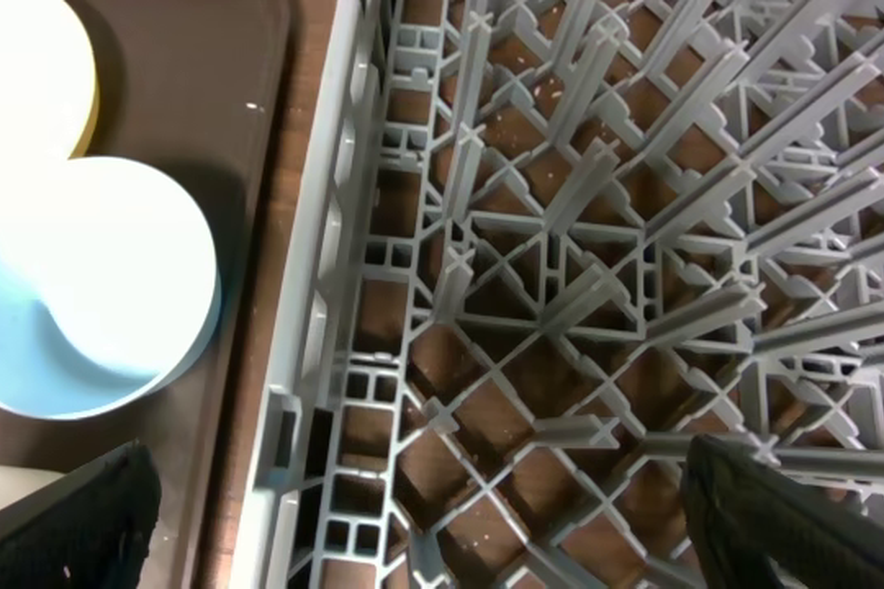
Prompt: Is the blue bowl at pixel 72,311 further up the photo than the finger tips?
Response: Yes.

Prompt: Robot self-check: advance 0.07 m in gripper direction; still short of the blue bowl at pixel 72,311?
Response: Yes.

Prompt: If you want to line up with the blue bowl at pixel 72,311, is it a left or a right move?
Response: Left.

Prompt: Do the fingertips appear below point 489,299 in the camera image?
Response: Yes.

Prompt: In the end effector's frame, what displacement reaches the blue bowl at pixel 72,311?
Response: Left by 0.173 m, down by 0.050 m, forward by 0.168 m.

